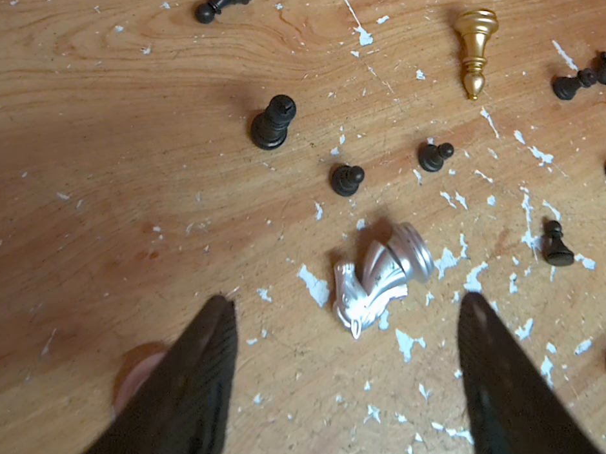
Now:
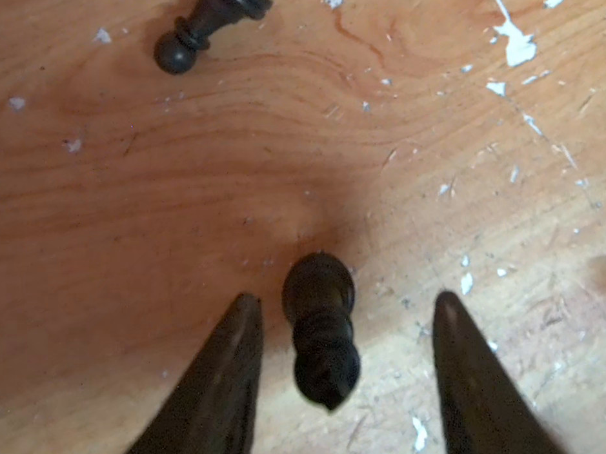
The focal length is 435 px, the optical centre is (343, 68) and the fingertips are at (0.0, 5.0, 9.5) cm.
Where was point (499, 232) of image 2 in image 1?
[357, 117]
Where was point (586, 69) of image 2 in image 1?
[396, 51]
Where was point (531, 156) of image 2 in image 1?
[372, 85]
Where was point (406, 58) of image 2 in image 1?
[312, 35]
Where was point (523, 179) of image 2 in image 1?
[368, 95]
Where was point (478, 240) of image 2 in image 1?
[347, 119]
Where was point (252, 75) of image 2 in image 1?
[238, 32]
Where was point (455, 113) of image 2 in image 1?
[335, 62]
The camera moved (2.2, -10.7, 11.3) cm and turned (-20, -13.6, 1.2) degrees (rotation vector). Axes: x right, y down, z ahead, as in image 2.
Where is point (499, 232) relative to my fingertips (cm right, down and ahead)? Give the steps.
Match in image 1: (357, 117)
Lens distortion: small
Corrected for the turn = (357, 117) rotated by (20, 13.6, -1.2) degrees = (465, -40)
Parallax in y = -40 - 232 = -272 px
Pixels from centre = -40 - 68 = -108 px
Depth = (focal length * move down - pixels from centre * move ahead) / parallax = (435 * (-10.7) - (-108) * 11.3) / (-272) = (-4654.5 - (-1220.4)) / (-272) = -3434.1 / (-272) = 12.6 cm
Right of the camera ≈ 4.5 cm
Down from the camera ≈ 4.4 cm
Offset = (right, down, depth) - fingertips = (4.5, 4.4, 12.6) - (0.0, 5.0, 9.5) = (4.5, -0.6, 3.1) cm
Would closing now pinch that exact spot? no
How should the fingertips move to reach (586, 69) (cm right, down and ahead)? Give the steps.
Match in image 1: (396, 51)
Lens distortion: small
Corrected for the turn = (396, 51) rotated by (20, 13.6, -1.2) degrees = (514, -120)
Parallax in y = -120 - 69 = -189 px
Pixels from centre = -120 - 68 = -188 px
Depth = (focal length * move down - pixels from centre * move ahead) / parallax = (435 * (-10.7) - (-188) * 11.3) / (-189) = (-4654.5 - (-2124.4)) / (-189) = -2530.1 / (-189) = 13.4 cm
Right of the camera = (x - centre x) * depth / focal length = (586 - 343) * 13.4 / 435 = 7.5 cm
Down from the camera = (y - centre y) * depth / focal length = (69 - 68) * 13.4 / 435 = 0.0 cm
Offset = (right, down, depth) - fingertips = (7.5, 0.0, 13.4) - (0.0, 5.0, 9.5) = (7.5, -5.0, 3.9) cm
Would closing now pinch that exact spot? no
